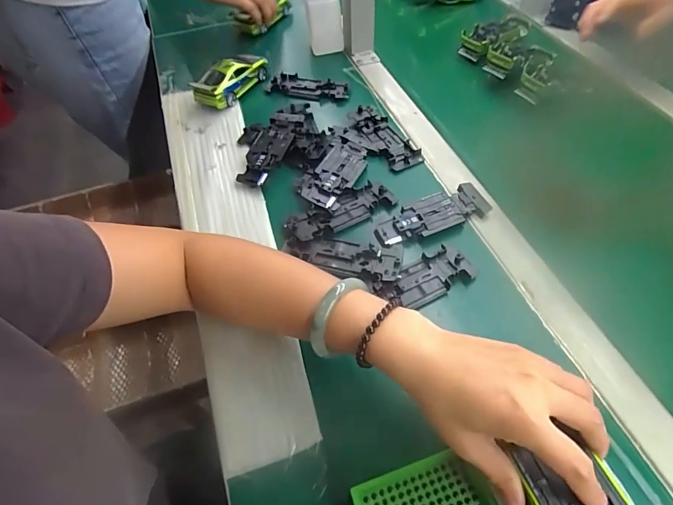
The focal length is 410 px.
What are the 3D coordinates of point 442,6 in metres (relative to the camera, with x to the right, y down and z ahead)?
(0.211, -0.484, 0.800)

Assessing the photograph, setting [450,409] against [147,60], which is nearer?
[450,409]

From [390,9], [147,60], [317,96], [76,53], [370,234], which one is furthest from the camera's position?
[390,9]

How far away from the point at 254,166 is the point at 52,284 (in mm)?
284

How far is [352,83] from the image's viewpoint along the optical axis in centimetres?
61.5

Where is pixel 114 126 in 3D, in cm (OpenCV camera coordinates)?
(-41.3, -23.5, 78.2)

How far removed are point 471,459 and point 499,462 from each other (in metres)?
0.018

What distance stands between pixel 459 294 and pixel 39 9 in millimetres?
735

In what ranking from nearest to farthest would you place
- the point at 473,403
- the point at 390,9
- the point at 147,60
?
the point at 473,403 → the point at 147,60 → the point at 390,9

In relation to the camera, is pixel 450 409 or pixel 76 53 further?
pixel 76 53

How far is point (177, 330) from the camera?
660mm

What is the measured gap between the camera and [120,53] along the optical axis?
721 mm

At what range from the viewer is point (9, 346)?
0.223 m

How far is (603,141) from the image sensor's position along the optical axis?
0.649 meters

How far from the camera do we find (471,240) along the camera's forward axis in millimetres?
437

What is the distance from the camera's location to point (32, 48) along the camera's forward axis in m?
0.671

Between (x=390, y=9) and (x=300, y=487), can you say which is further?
(x=390, y=9)

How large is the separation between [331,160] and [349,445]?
1.020 feet

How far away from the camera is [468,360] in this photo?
0.258m

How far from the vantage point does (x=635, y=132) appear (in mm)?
599

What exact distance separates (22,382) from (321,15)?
25.04 inches

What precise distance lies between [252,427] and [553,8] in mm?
792

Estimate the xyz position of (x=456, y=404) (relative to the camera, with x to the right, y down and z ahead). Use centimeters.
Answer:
(7.4, 9.3, 24.9)
